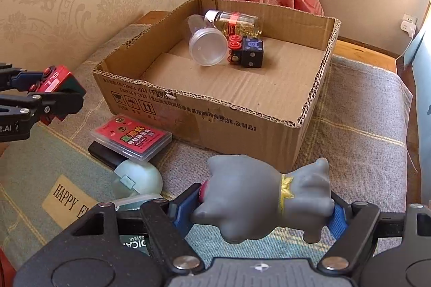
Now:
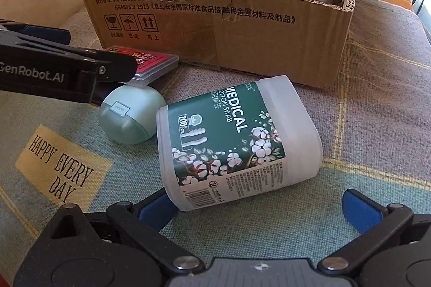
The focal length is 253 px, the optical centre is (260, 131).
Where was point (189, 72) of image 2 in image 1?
[181, 148]
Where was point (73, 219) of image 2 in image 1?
on the gripper
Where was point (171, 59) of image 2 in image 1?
[166, 136]
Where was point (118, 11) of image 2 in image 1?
[122, 92]
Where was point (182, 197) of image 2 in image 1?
hidden
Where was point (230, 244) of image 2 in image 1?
hidden
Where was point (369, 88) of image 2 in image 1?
hidden
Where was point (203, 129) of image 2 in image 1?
hidden
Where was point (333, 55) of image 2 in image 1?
[287, 154]
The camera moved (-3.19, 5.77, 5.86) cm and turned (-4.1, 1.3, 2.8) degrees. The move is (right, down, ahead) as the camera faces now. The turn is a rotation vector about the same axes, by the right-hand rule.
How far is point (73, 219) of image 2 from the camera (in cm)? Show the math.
In image 1: it moves with the camera, so can't triangulate
Depth ≈ 6.9 cm
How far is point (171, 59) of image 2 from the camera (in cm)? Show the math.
In image 1: (166, 136)
Lens distortion: too large to triangulate
Depth ≈ 20.6 cm
